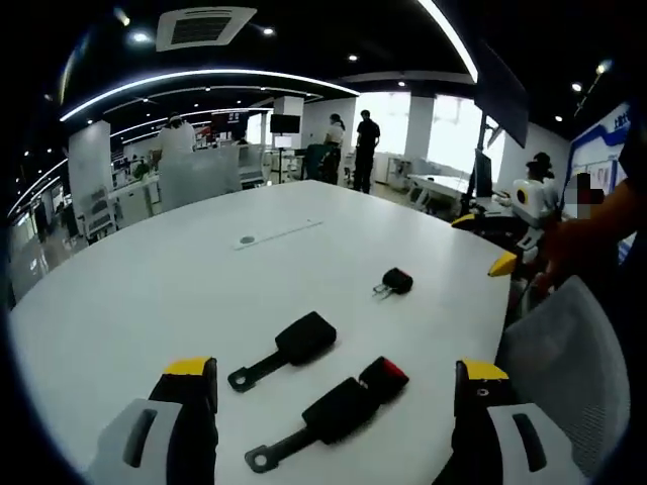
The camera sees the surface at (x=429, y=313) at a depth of 0.354 m.
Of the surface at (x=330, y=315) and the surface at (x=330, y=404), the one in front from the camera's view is the surface at (x=330, y=404).
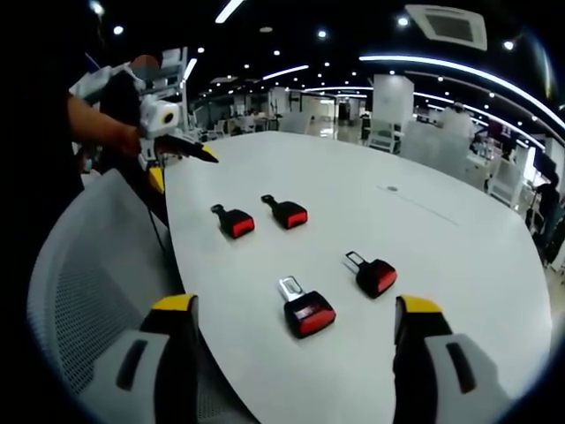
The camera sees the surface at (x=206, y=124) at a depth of 5.134 m.
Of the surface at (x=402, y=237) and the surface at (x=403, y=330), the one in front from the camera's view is the surface at (x=403, y=330).
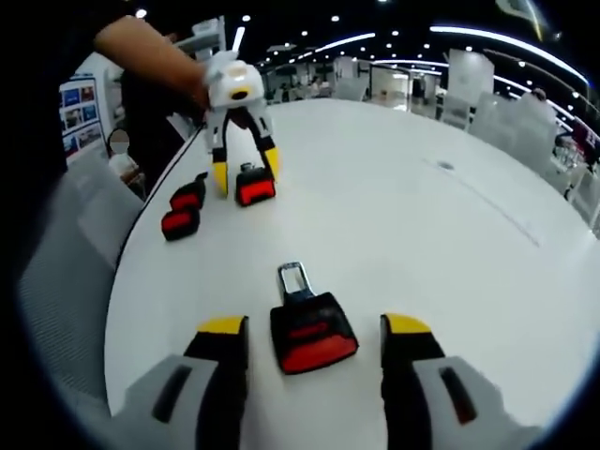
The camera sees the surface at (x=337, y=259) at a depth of 0.182 m.
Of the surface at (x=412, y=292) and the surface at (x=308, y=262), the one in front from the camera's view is the surface at (x=412, y=292).
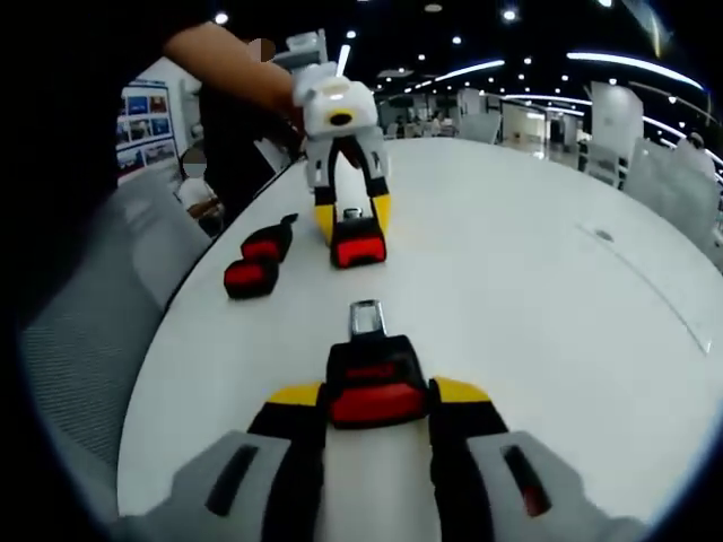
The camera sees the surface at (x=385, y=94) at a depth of 4.718 m.
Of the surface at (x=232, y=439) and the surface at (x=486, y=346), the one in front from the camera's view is the surface at (x=232, y=439).
